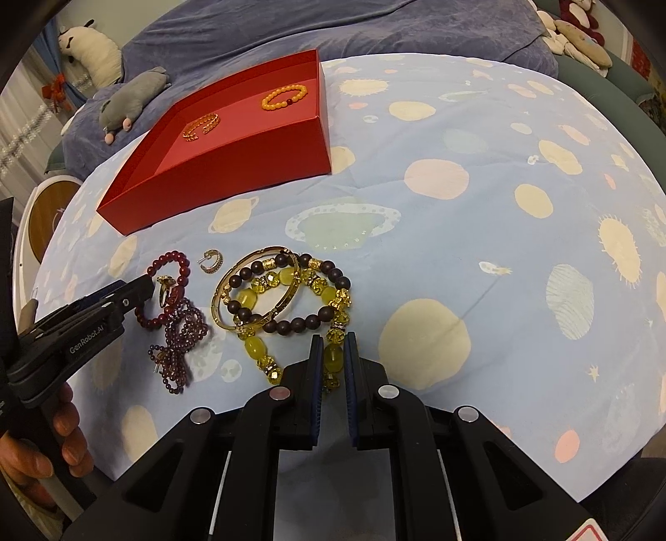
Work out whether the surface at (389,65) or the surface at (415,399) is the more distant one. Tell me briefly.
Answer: The surface at (389,65) is deeper.
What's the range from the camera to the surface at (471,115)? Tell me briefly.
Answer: The depth is 7.6 inches.
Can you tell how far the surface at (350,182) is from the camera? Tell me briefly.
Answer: Maybe 6.9 inches.
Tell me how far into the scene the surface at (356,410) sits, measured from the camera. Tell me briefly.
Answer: 2.9 inches.
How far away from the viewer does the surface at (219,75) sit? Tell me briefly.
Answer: 24.8 inches.
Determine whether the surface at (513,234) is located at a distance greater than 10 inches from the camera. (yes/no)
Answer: no
